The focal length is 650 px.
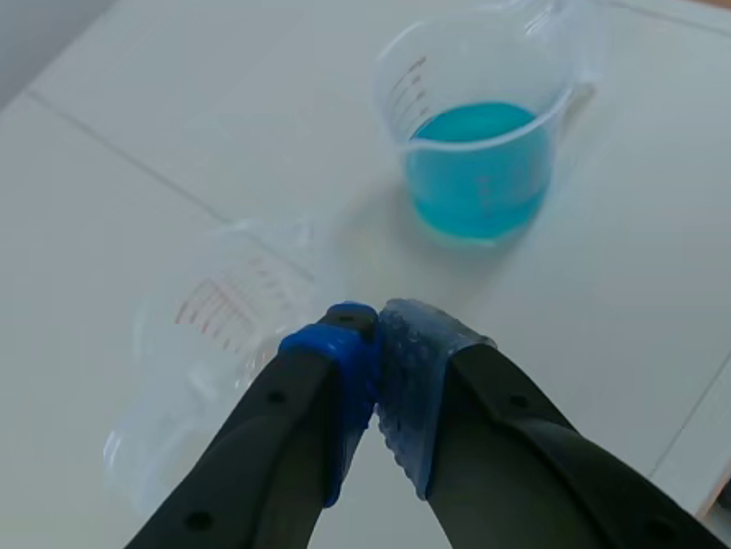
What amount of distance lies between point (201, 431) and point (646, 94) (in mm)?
316

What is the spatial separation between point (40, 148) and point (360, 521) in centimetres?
38.1

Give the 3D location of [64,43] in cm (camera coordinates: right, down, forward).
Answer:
(-32.4, -24.9, 68.4)

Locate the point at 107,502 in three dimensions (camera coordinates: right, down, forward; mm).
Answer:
(-139, 123, 332)

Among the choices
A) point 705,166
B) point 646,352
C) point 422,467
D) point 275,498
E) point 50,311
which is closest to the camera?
point 275,498

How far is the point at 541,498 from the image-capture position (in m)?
0.063

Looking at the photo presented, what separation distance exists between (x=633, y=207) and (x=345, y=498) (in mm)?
212

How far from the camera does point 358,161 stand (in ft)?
1.352

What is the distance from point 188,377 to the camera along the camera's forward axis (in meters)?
0.360

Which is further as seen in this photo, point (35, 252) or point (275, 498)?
point (35, 252)

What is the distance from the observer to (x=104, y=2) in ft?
2.295

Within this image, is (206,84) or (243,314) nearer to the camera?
(243,314)

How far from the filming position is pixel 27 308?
0.412m

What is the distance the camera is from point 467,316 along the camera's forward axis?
1.119 feet

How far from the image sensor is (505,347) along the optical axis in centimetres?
32.8

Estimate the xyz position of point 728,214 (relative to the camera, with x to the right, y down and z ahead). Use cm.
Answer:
(18.2, -3.0, 33.8)

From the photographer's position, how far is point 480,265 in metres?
0.355

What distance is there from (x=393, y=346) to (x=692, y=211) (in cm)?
29.8

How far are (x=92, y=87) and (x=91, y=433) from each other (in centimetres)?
29.3

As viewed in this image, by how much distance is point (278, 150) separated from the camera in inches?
17.05

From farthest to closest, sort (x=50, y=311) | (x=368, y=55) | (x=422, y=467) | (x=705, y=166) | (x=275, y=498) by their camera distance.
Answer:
(x=368, y=55) → (x=50, y=311) → (x=705, y=166) → (x=422, y=467) → (x=275, y=498)

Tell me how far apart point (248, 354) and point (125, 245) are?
0.129m

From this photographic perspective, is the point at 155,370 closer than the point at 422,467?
No
